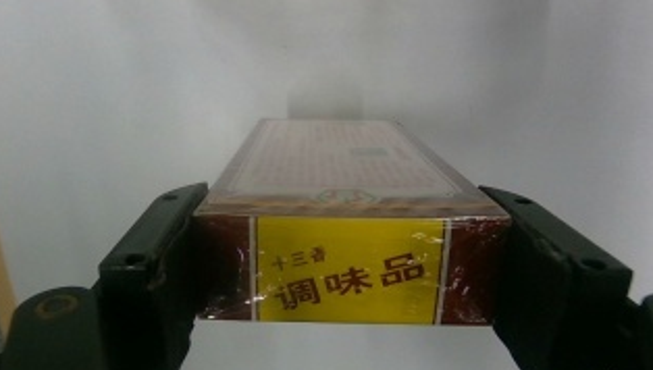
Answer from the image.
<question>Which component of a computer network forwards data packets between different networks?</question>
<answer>A router</answer>
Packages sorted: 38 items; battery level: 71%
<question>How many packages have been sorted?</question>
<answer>A total of 38 items have been sorted.</answer>
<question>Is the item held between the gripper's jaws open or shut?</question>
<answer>The item appears to be shut.</answer>
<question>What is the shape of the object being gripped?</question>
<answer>A rectangular box</answer>
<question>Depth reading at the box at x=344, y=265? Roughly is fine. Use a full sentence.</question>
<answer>The distance from the camera to the box at x=344, y=265 is 8 cm.</answer>
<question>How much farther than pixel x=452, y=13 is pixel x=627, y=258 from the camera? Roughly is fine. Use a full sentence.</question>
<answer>Compared with pixel x=452, y=13, pixel x=627, y=258 is farther from the lens by 3 cm.</answer>
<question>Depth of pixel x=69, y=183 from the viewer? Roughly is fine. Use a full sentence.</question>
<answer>From the lens, pixel x=69, y=183 is about 24 cm away.</answer>
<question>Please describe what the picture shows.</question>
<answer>A black two-fingered gripper holds a box with a yellow panel bearing Chinese characters, against a pale, plain background.</answer>
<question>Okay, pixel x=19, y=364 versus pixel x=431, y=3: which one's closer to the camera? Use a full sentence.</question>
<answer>Comparing pixel x=19, y=364 and pixel x=431, y=3, the smaller distance from the camera belongs to pixel x=19, y=364.</answer>
